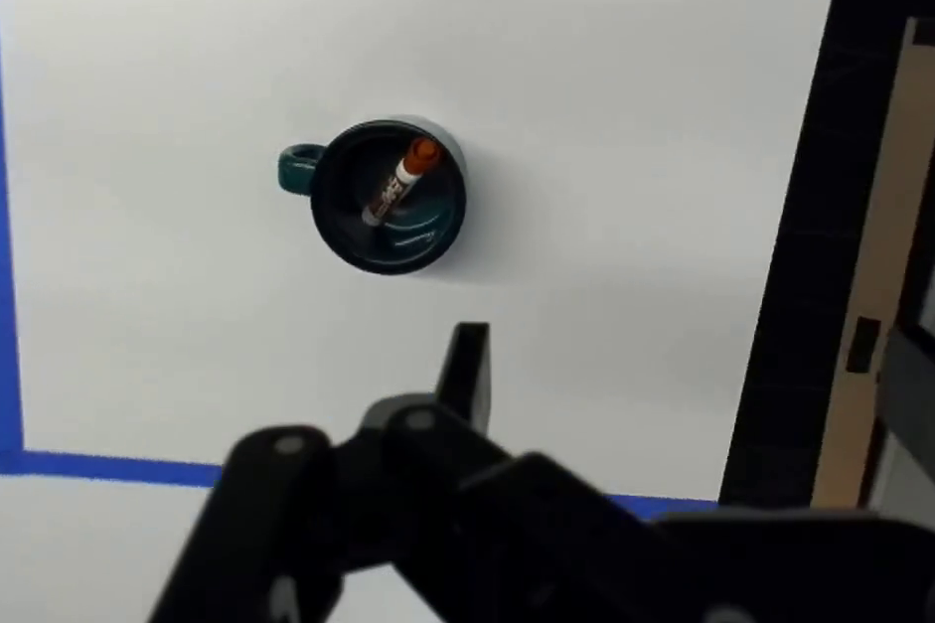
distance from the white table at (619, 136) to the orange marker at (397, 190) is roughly 184mm
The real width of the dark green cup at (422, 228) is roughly 109mm.
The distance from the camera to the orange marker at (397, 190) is 502mm.
